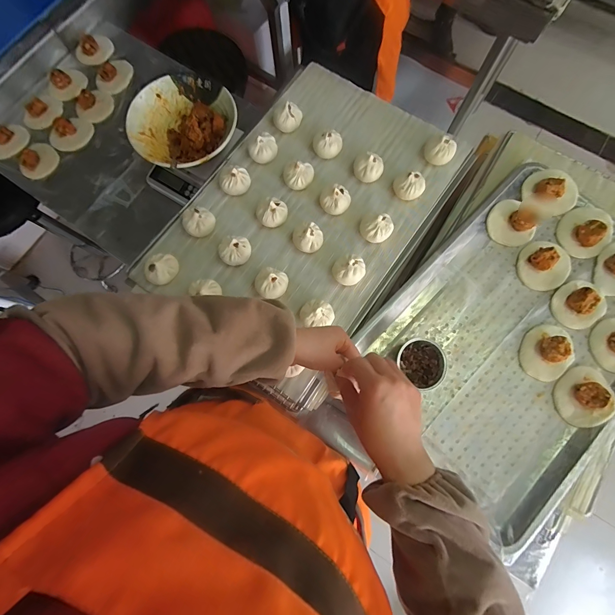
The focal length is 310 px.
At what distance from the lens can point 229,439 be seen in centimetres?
26.6

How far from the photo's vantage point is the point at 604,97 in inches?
60.93

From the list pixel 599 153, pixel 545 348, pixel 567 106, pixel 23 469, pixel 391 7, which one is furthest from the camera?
pixel 567 106

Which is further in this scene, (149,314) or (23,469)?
(149,314)

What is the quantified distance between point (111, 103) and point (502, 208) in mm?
912

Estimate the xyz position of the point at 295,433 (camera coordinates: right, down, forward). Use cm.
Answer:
(-1.7, 17.8, 43.7)

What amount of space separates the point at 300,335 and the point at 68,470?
0.233 meters

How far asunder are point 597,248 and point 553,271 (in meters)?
0.088

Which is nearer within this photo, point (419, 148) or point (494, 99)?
point (419, 148)

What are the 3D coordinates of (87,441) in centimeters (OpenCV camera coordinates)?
(-14.4, 8.7, 20.2)

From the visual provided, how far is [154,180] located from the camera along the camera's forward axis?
0.709 m

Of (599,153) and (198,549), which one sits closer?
(198,549)

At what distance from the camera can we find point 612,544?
1.206 m

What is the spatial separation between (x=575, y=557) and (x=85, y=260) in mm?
2396

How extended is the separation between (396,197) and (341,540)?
53.5cm

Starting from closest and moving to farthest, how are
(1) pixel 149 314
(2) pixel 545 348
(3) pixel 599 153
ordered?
(1) pixel 149 314
(2) pixel 545 348
(3) pixel 599 153

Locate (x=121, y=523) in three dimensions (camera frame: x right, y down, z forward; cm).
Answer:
(-10.1, 11.7, 16.8)

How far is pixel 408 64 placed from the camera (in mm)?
1315

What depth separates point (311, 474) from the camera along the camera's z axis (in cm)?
27.2

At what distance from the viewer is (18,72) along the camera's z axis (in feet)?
2.355

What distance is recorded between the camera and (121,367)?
0.901 feet

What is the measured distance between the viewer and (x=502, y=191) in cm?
56.8

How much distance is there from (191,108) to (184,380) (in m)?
0.631
